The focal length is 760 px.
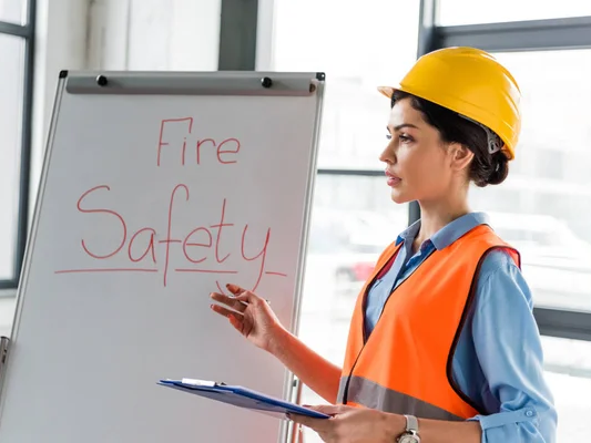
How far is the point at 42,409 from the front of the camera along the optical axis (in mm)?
1759

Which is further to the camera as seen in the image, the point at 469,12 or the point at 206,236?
the point at 469,12

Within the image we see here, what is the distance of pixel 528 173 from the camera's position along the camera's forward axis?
244 centimetres

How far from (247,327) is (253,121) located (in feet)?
1.57

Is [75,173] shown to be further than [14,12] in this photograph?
No

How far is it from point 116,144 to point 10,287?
1.35 metres

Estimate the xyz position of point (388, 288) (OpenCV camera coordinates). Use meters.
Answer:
(0.18, 0.13, 1.44)

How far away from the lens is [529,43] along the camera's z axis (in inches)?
95.8

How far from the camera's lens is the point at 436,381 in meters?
1.26

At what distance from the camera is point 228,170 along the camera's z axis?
1.74 meters

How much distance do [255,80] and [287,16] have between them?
1157 millimetres

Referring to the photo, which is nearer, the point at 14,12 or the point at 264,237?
the point at 264,237

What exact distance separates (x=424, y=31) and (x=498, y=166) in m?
1.29

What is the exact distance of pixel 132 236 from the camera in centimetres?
178

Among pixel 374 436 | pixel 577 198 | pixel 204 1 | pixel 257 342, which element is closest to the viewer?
pixel 374 436

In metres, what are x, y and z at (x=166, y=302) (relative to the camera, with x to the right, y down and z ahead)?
(-0.29, 0.19, 1.73)

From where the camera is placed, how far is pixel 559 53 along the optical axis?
7.88 feet

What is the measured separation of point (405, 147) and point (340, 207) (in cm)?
140

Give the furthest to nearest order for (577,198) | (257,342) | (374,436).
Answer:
(577,198), (257,342), (374,436)

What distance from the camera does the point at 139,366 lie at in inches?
67.5

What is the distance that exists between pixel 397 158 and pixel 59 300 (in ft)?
2.99

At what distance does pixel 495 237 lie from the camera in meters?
1.32

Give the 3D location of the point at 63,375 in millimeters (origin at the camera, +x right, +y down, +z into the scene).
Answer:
(-542, 361, 1764)
